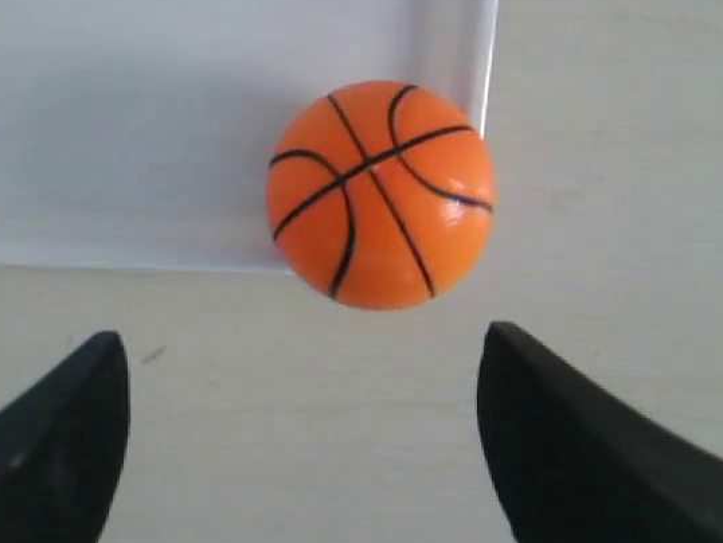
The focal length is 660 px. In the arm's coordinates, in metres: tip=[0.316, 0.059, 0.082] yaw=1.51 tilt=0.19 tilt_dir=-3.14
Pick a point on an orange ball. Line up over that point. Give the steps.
Orange ball: pixel (379, 192)
Going straight down, the gripper lands at: (310, 301)
Offset right in the picture: about 0.015 m
Offset up in the picture: about 0.031 m
Picture right, in the arm's axes = (cos(yaw), sin(yaw)) = (cos(1.51), sin(1.51)) = (0.061, 0.998)
Picture up, in the arm's axes = (-sin(yaw), cos(yaw)) = (-0.998, 0.061)
Move = offset right * picture right + offset up * picture up = 0.015 * (0.061, 0.998) + 0.031 * (-0.998, 0.061) = (-0.030, 0.017) m
Goal = tip + move = (0.316, 0.059) + (-0.030, 0.017) = (0.286, 0.076) m
Length of the move = sqrt((-0.030)^2 + 0.017^2) = 0.034 m
Lined up to begin with (within 0.02 m)? 0.034 >= 0.02, so no
